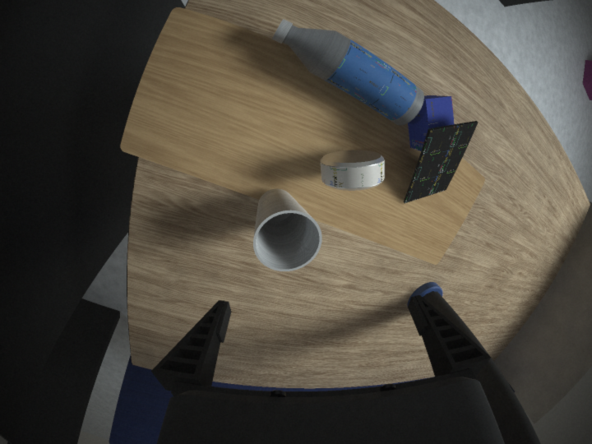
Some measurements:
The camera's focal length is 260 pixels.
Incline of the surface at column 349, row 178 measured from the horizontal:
27°
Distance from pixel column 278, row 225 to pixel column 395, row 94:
24.4 cm
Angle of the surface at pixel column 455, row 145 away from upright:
59°
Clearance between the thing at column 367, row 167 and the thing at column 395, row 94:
5.2 cm
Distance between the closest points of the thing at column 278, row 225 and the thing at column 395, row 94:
15.6 cm
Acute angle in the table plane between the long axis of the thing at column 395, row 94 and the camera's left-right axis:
26°
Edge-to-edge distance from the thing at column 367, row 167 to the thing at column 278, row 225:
4.2 cm
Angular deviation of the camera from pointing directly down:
27°
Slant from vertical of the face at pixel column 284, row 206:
5°
